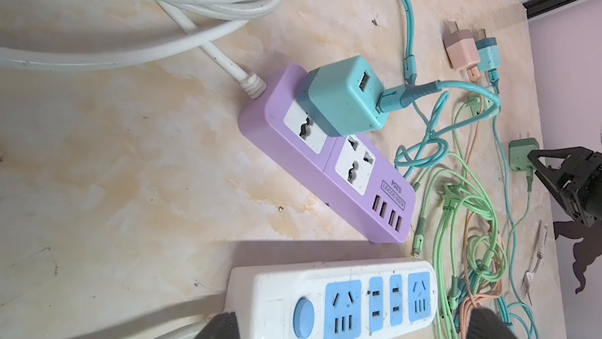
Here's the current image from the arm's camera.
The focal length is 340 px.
[request] If the plug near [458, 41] were exchanged with the teal charger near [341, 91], would the plug have to travel leftward in the camera's view?
[reply] yes
[request] Suppose the plug slid a tiny bit left within the picture. Would its on-screen distance from the teal charger grow?
[reply] no
